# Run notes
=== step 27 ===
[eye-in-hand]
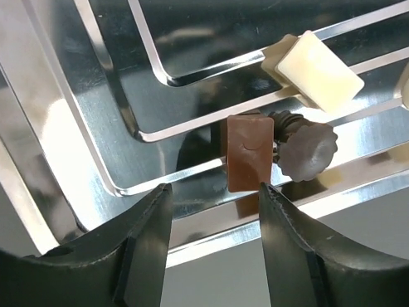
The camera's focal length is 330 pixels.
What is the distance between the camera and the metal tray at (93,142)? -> around 16cm
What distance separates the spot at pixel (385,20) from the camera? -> around 15cm
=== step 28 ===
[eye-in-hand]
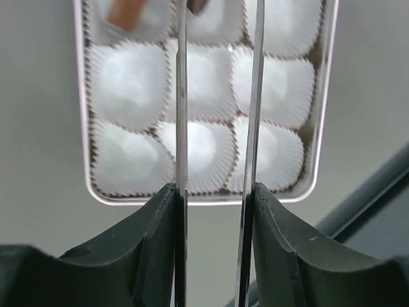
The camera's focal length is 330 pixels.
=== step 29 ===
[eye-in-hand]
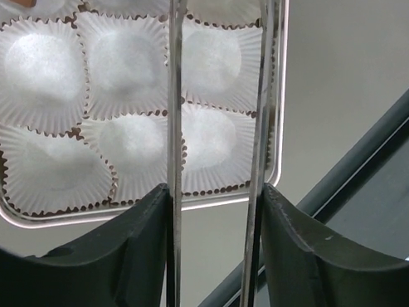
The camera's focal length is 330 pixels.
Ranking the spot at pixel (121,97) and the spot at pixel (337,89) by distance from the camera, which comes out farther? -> the spot at pixel (337,89)
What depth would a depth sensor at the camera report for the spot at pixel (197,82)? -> around 23cm
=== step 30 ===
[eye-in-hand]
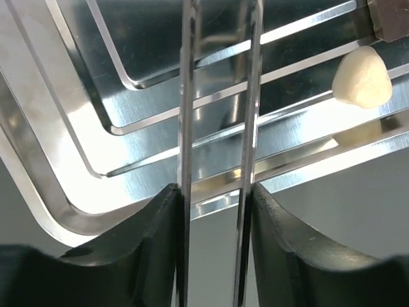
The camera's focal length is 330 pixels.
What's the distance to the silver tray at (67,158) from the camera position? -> around 21cm
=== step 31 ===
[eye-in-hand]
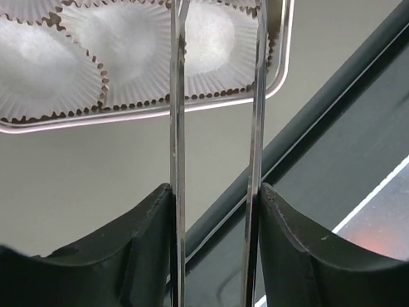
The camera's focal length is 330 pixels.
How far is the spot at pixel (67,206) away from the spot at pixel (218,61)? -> around 17cm
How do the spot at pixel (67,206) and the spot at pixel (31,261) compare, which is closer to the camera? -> the spot at pixel (31,261)
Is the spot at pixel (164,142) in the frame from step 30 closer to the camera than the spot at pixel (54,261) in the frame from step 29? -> nope
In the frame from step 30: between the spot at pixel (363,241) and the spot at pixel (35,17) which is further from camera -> the spot at pixel (363,241)
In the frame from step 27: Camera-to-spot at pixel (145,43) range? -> around 15cm
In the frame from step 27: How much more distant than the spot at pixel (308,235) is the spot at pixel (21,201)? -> around 7cm
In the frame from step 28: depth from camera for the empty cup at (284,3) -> around 26cm
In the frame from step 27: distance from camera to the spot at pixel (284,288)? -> around 10cm
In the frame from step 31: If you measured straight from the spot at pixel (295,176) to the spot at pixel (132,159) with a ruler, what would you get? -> around 17cm
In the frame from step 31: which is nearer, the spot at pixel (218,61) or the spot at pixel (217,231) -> the spot at pixel (218,61)
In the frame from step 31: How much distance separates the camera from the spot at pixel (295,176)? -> around 33cm
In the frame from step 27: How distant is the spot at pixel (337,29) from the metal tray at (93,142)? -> around 13cm
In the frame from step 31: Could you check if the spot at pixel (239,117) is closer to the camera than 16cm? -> nope
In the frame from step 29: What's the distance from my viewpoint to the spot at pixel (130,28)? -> around 20cm
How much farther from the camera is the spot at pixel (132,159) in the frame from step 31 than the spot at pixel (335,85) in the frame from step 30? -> 8cm
